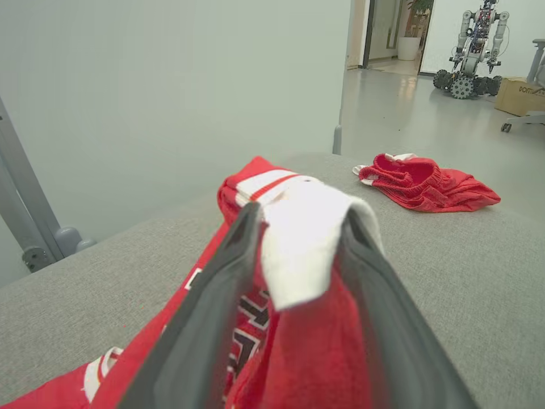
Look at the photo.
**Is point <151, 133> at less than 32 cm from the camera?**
no

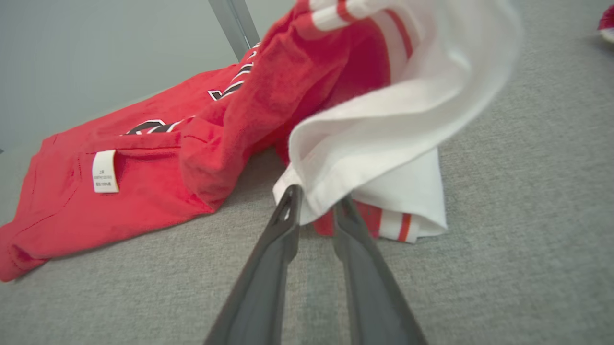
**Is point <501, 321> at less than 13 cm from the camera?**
yes

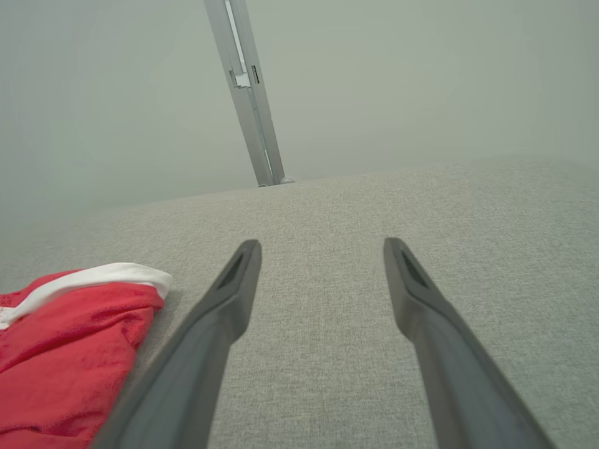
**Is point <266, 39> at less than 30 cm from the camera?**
no

